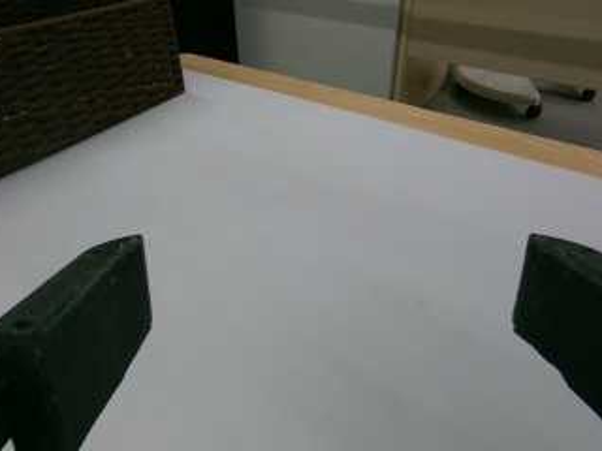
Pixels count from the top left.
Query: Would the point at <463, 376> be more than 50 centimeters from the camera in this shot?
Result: nope
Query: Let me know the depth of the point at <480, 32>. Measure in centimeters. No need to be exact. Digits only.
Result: 129
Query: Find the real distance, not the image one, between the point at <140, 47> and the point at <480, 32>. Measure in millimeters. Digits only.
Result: 1183
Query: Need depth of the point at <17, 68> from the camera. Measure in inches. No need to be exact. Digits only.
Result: 15
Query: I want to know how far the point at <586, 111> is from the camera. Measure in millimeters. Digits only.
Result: 1740
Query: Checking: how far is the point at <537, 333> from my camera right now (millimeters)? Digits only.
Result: 89
